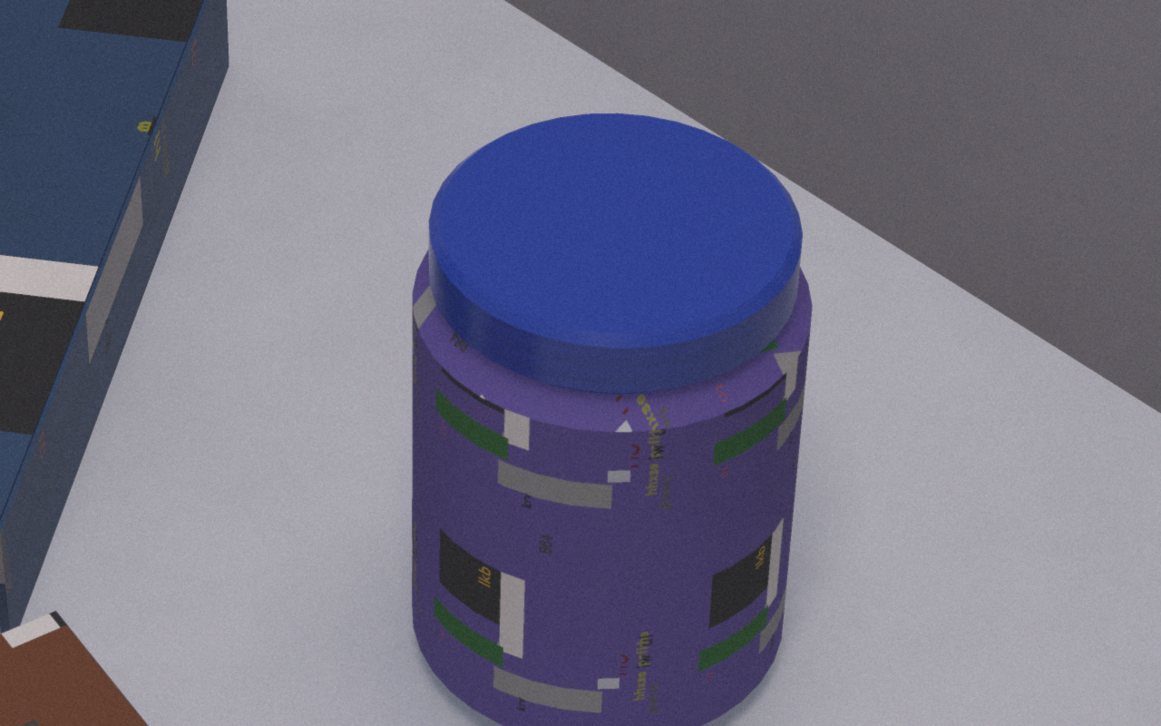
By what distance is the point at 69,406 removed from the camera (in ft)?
2.623

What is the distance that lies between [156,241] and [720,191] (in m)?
0.198

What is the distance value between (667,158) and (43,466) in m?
0.156

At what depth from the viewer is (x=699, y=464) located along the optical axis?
70.3 cm

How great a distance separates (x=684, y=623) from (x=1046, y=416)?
144 mm

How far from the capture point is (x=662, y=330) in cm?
68.5

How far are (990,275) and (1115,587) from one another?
0.345 metres

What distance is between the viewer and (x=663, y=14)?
3.922 ft

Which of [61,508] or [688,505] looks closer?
[688,505]

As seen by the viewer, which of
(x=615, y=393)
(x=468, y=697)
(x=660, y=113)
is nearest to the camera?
(x=615, y=393)

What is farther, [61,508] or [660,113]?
[660,113]

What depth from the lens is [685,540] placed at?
0.715 meters

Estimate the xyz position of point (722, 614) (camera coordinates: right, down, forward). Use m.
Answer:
(0.028, 0.050, 0.735)

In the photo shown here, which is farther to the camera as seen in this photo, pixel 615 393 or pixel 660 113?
pixel 660 113

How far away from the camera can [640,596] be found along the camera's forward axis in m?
0.722

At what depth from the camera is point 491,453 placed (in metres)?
0.707

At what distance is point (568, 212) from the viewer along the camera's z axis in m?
0.711

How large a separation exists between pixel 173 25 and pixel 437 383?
20.7 cm

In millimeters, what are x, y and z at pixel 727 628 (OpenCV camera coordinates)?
(30, 53, 739)

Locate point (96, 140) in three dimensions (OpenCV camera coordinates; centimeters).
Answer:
(-11.2, -5.1, 85.1)

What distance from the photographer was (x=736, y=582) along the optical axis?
28.83 inches

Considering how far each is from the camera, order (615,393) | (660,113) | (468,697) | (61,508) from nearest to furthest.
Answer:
1. (615,393)
2. (468,697)
3. (61,508)
4. (660,113)
